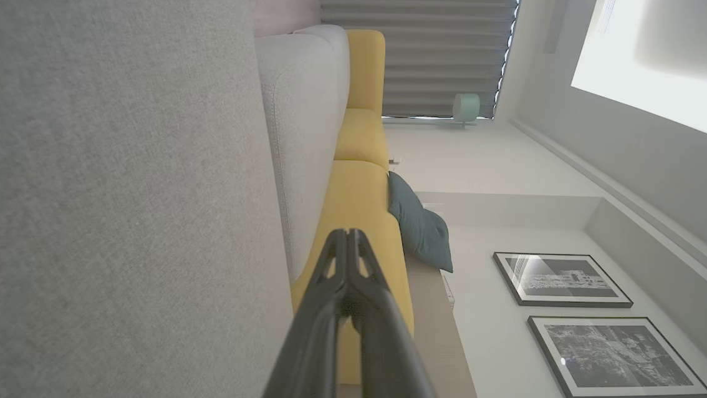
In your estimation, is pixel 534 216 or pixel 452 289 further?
pixel 534 216

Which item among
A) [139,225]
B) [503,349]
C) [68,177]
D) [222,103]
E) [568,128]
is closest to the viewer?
[68,177]

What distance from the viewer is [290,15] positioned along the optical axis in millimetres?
2018

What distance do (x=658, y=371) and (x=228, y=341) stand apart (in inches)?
72.09

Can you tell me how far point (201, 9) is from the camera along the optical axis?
0.755 ft

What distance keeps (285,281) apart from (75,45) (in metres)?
0.417

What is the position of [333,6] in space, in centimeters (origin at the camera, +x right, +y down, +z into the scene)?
(-21.3, -206.2, 331.1)

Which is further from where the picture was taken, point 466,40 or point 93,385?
point 466,40

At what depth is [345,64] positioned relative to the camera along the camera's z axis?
2100 mm

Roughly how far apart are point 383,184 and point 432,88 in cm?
260.7

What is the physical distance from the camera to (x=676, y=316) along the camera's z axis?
1502mm

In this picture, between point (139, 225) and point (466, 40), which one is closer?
point (139, 225)

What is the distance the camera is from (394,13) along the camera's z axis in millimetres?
3324

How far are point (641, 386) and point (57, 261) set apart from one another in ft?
6.050

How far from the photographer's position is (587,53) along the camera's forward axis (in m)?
2.626

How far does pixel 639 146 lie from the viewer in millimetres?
2096

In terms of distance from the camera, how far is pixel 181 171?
0.202 meters

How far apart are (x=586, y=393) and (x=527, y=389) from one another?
9.07 inches

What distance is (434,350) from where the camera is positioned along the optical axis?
1044 mm

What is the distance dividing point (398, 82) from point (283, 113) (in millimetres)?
3346

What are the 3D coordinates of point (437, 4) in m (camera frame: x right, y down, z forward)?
(0.888, -2.049, 3.275)

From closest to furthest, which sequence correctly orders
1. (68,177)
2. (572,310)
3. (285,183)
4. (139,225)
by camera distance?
(68,177), (139,225), (285,183), (572,310)

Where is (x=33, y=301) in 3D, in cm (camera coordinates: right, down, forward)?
(-12.7, 4.1, 11.0)
